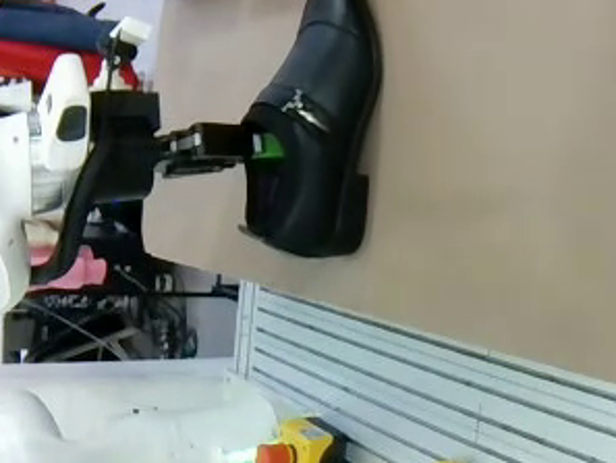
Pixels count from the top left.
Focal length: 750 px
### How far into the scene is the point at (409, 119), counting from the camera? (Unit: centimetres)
Roughly 62.4 cm.

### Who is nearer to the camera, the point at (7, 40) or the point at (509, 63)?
The point at (509, 63).

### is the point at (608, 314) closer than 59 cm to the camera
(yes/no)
Yes.

